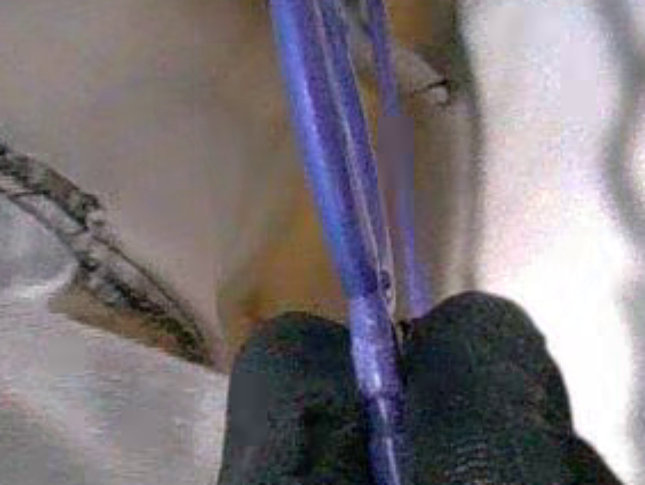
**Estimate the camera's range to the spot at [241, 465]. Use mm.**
71mm.

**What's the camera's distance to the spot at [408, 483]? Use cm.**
6.8cm.

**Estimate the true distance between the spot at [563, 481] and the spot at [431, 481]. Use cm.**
0.9cm.

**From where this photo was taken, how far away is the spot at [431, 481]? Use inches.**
2.6in.

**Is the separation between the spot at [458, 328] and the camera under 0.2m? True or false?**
True.

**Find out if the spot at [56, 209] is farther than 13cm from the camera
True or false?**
True.

